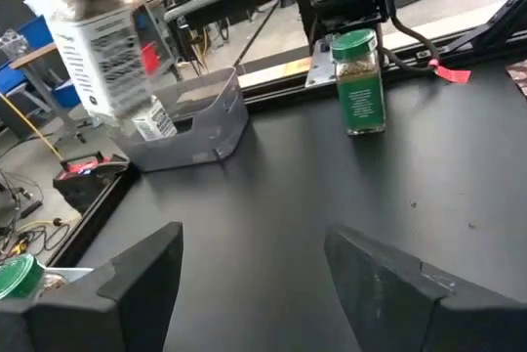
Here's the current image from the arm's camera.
Figure out the length of the green-lidded jar at (x=354, y=45). Answer in millimeters. 109 mm
Depth of the green-lidded jar at (x=354, y=45) from the viewer (millimeters)? 309 mm
